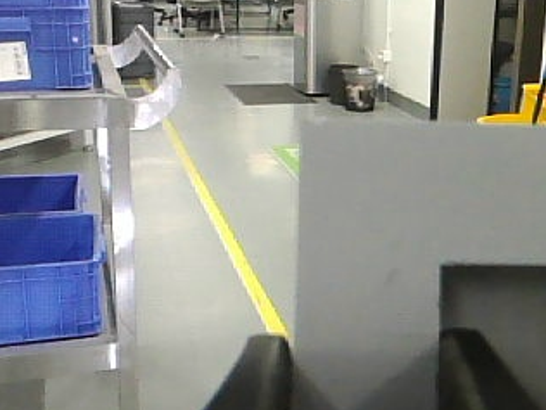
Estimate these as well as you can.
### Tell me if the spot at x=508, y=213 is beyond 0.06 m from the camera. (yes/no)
yes

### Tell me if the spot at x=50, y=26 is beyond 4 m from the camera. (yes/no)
no

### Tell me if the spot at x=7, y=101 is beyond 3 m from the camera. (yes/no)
no

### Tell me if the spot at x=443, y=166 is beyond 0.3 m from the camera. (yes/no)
no

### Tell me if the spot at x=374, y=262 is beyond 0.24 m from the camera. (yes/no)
no

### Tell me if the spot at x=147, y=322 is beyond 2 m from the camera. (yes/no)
yes

